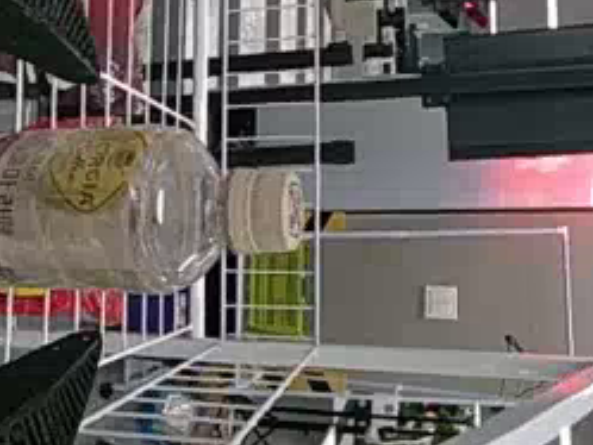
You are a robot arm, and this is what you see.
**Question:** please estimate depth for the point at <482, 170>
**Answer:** 1.92 meters

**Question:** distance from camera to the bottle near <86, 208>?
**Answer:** 0.17 meters

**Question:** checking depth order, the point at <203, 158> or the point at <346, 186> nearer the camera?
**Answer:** The point at <203, 158>

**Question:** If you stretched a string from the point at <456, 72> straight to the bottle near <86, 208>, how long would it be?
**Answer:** 1.26 meters

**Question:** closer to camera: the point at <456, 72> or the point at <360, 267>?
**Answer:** The point at <456, 72>

